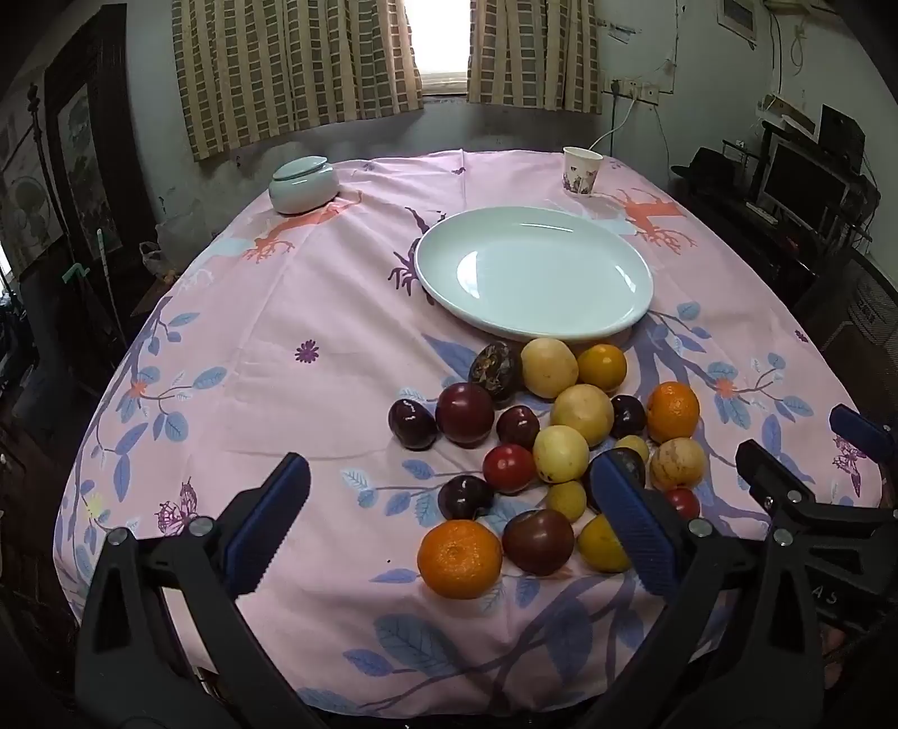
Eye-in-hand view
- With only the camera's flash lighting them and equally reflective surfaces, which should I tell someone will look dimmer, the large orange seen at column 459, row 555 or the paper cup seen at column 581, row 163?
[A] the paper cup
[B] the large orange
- [A] the paper cup
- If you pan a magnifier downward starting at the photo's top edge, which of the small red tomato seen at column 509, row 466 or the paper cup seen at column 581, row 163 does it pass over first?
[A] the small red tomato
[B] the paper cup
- [B] the paper cup
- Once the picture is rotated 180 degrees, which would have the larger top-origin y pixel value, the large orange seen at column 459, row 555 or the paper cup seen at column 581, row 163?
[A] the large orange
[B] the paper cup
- [B] the paper cup
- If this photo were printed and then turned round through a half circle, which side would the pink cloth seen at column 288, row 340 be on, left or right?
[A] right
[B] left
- [A] right
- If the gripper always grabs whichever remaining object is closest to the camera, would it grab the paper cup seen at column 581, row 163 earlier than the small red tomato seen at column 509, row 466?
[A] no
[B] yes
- [A] no
